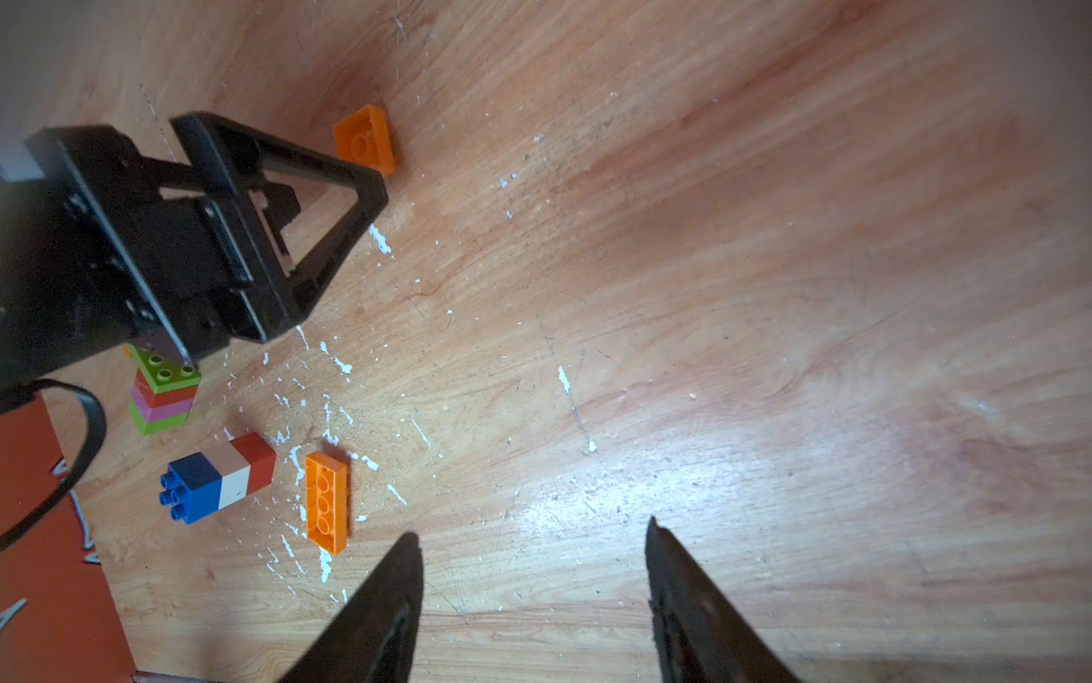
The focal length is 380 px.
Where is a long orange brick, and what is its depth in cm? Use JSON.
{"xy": [325, 501], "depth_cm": 27.3}
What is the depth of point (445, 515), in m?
0.240
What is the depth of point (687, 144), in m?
0.152
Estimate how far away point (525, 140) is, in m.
0.181
